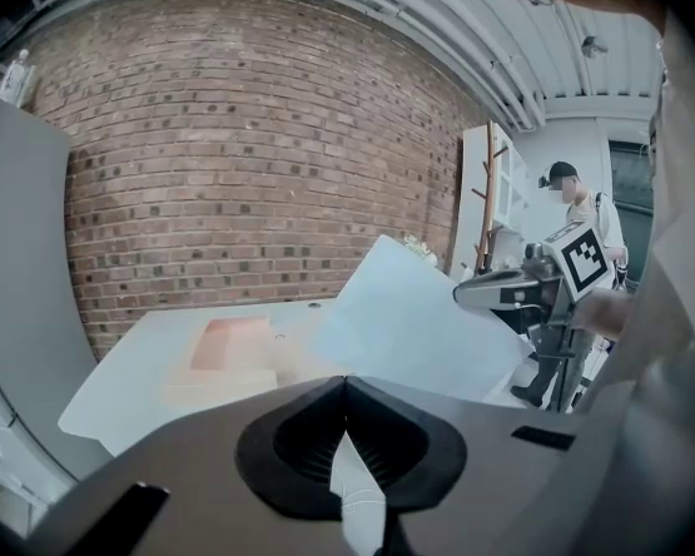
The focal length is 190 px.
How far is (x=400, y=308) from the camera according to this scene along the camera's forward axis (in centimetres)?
25.8

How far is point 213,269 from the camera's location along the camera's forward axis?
68.0cm

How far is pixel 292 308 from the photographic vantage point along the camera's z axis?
783 mm

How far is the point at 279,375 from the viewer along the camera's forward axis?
39.9 centimetres

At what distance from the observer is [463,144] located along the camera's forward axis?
3.562 ft

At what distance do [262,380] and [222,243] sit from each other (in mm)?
589

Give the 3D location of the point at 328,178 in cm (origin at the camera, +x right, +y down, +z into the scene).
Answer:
(-8.5, -45.7, 80.9)

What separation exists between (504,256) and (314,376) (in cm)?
187.7

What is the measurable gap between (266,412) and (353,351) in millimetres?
220

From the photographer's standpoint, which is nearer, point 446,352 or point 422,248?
point 446,352

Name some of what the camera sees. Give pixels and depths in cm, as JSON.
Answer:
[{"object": "sheet", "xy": [410, 322], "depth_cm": 25.5}]

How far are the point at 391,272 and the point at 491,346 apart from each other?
18.4cm

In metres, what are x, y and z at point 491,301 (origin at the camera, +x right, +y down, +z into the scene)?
(0.176, 0.027, 0.199)

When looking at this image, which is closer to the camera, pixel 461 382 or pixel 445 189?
pixel 461 382

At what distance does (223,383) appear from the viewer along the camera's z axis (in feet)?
0.975

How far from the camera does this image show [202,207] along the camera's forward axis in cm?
60.3

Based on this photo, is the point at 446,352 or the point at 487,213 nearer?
the point at 446,352

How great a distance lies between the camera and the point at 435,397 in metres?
0.075
